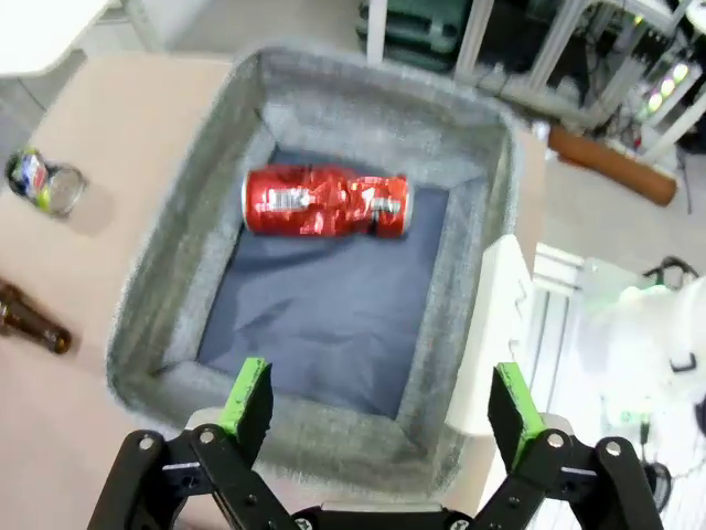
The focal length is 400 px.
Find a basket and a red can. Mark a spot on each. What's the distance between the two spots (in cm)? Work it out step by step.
Basket: pixel (154, 298), depth ≈ 24.9 cm
Red can: pixel (328, 202), depth ≈ 30.1 cm
Gap across the image ≈ 13.5 cm
Depth gap = 30.1 − 24.9 = 5.2 cm
Distance = √(gap across the image² + depth gap²) = √(13.5² + 5.2²) = 14.5 cm
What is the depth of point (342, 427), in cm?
27.9
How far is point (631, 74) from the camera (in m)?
1.068
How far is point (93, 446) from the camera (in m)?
0.278
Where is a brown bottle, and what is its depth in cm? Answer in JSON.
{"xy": [31, 322], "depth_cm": 27.4}
